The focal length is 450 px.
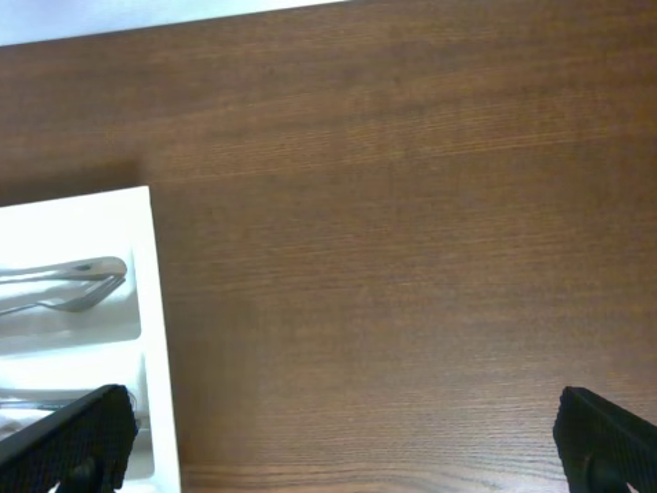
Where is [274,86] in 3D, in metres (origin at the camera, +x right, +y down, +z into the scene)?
(-0.048, -0.142, 0.395)

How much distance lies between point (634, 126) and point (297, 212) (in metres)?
0.292

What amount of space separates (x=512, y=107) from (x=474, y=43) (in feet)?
0.218

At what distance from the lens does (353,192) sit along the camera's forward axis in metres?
0.380

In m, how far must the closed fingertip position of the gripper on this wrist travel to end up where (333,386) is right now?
0.284

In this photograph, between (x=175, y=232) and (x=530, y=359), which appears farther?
(x=175, y=232)

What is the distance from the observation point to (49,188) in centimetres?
40.7

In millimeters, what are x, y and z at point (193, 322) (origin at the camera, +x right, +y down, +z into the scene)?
(-115, 65, 383)

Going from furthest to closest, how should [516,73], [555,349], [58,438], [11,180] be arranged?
[11,180] > [516,73] > [555,349] > [58,438]

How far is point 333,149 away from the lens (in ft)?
1.262

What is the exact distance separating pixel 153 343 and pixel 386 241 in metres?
0.199

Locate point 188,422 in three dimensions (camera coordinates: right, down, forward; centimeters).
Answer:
(-11.8, 14.8, 37.6)

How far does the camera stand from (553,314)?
0.355 meters

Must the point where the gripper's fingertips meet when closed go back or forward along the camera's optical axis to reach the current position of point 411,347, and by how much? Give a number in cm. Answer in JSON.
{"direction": "forward", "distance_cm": 26.9}

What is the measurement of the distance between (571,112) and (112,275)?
41.5 centimetres

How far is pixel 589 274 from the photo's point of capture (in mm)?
355

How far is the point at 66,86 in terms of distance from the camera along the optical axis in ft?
1.360

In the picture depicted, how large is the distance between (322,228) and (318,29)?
17.9 cm

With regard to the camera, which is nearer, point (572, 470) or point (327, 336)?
point (572, 470)

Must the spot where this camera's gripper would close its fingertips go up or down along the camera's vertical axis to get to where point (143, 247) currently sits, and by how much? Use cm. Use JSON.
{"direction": "up", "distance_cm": 3.4}

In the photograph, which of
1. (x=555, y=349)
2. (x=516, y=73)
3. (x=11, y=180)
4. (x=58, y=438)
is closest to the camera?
(x=58, y=438)

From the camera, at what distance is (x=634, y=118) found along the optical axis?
0.363 meters

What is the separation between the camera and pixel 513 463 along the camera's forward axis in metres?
0.348

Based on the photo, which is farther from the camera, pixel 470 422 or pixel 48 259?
pixel 48 259

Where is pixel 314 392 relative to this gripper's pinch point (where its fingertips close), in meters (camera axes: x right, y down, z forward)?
(-0.014, 0.086, 0.273)

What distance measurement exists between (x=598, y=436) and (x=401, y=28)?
38.5cm

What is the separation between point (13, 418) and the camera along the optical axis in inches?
15.21
